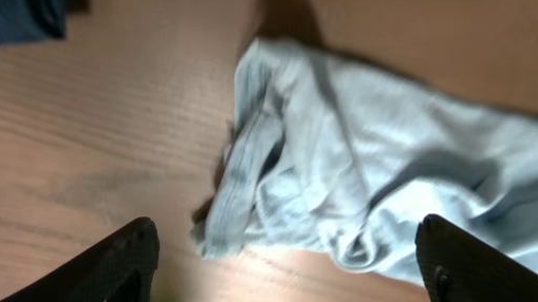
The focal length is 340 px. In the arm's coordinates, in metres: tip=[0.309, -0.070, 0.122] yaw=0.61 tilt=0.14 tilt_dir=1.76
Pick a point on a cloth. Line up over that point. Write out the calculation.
Cloth: pixel (364, 153)
Where the gripper would land: (275, 101)
Error right in the image ≈ 0.060 m
Error up in the image ≈ -0.040 m
Image right, in the arm's axes = (cos(yaw), sin(yaw)) = (cos(0.61), sin(0.61)) = (0.820, 0.573)
Image up, in the arm's axes = (-sin(yaw), cos(yaw)) = (-0.573, 0.820)
Move = error right · image right + error up · image up = 0.060 · (0.820, 0.573) + (-0.040) · (-0.573, 0.820) = (0.072, 0.002) m
Target = tip + move = (0.309, -0.070) + (0.072, 0.002) = (0.381, -0.068) m
Distance to move = √(0.072² + 0.002²) = 0.072 m
Lined up before moving (within 0.02 m)? 0.072 ≥ 0.02, so no
